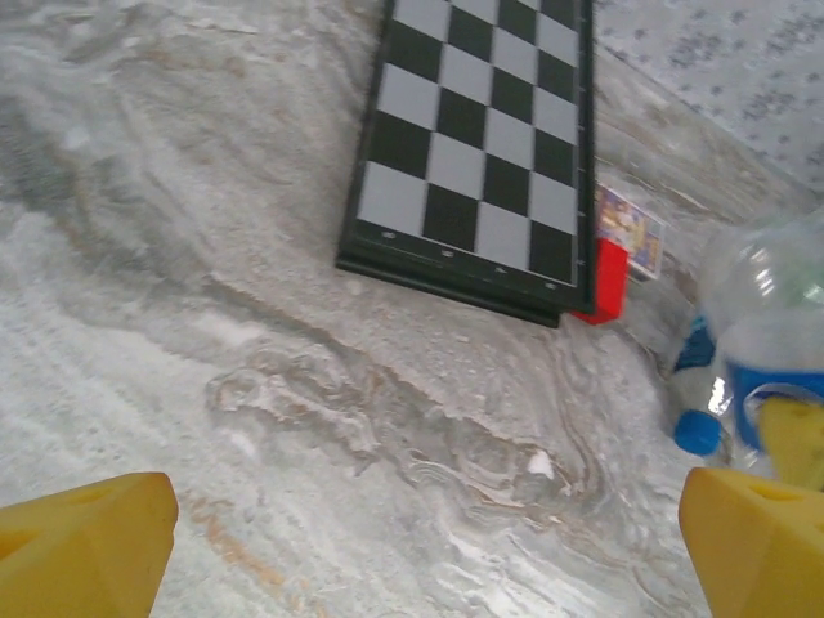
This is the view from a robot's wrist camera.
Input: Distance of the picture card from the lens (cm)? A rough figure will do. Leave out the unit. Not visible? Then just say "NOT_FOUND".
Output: 43
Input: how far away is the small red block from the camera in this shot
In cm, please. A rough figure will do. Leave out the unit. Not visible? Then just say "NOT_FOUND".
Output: 38
